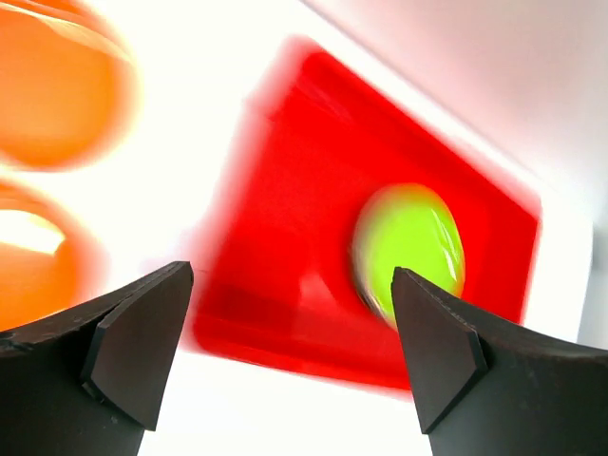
Operator: Let me know the depth of the spot at pixel (512, 67). Measure in cm.
Robot: 43.9 cm
Operator: Using depth, how far is the spot at pixel (512, 67) from the spot at pixel (585, 208), in cm?
Robot: 38.4 cm
Operator: Quick one: depth of the spot at pixel (484, 126), in cm?
Robot: 53.0 cm
Operator: Quick one: depth of the spot at pixel (263, 225), in cm?
Robot: 39.2 cm
Operator: Now find how far the spot at pixel (264, 51) is from the spot at pixel (332, 221). Measure in cm.
Robot: 19.8 cm
Operator: What depth does the camera see the spot at pixel (218, 286) at, in cm?
Robot: 36.8 cm
Operator: Could you figure out which of the spot at pixel (332, 221) and the spot at pixel (585, 208) is farther away?
Robot: The spot at pixel (585, 208)
Operator: Is the spot at pixel (264, 51) less than 30 cm away from where the picture was taken? True or false?
Robot: False
